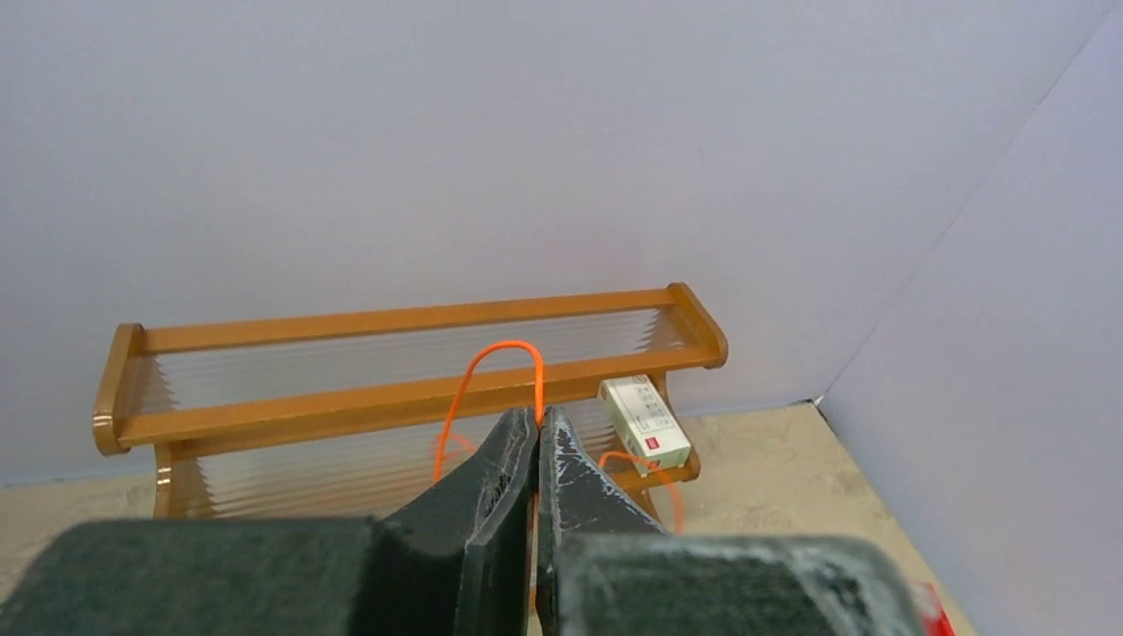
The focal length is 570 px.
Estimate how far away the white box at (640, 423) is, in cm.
63.0
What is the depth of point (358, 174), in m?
0.474
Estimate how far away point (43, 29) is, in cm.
36.0
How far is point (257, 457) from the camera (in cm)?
63.8
